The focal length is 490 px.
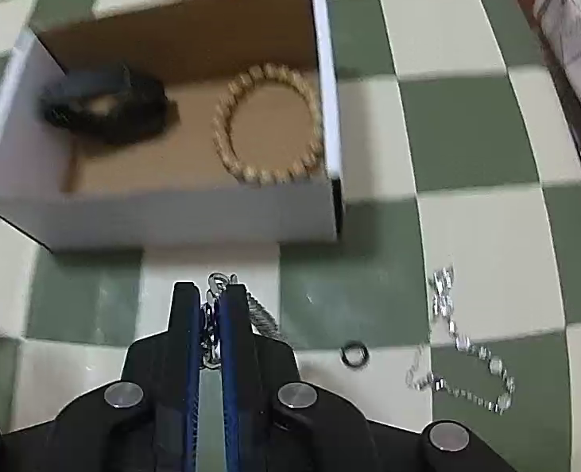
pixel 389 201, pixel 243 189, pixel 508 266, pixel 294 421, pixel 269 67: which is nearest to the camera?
pixel 294 421

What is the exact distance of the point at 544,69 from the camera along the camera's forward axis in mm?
284

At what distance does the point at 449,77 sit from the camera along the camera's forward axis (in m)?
0.290

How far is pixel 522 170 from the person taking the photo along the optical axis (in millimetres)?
263

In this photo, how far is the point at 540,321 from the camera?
0.233 m

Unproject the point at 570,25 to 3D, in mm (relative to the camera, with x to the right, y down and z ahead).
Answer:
(408, -273, 562)

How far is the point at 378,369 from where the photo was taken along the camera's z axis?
237 millimetres

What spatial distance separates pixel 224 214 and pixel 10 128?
0.134 metres

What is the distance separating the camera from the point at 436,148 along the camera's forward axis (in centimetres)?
27.5

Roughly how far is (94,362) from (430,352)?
0.180 meters

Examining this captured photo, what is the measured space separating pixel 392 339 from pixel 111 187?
7.45 inches

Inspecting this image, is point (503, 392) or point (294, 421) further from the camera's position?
point (503, 392)

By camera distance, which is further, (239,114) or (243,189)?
(239,114)

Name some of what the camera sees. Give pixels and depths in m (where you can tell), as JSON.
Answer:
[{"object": "open cardboard box", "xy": [164, 214], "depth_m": 0.228}, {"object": "small black ring", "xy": [353, 354]}, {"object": "wooden bead bracelet", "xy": [269, 130]}, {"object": "black band", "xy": [105, 106]}, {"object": "silver chain", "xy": [212, 333]}, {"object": "silver bracelet", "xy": [466, 365]}]

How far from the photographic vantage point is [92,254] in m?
0.277

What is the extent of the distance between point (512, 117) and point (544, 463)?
198 mm

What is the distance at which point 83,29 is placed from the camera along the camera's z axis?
10.23 inches

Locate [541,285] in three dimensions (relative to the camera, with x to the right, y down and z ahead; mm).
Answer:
(136, 30, 240)
